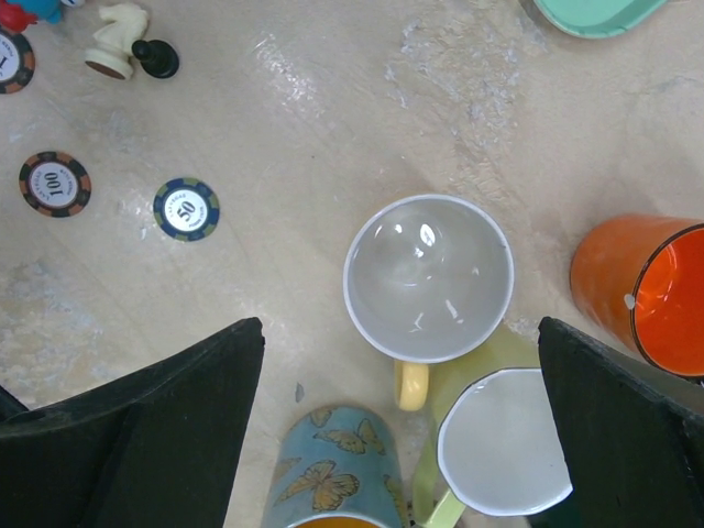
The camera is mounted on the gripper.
Along the camera's viewing axis, the point at (x=114, y=317) is 33 centimetres out.
Comparing the point at (x=90, y=282) with the point at (x=106, y=44), the object at greater depth is the point at (x=90, y=282).
distance from the point at (x=90, y=282) to the point at (x=223, y=144) is roughly 12 centimetres
Looking through the camera, the point at (x=61, y=264) is about 32 centimetres away.
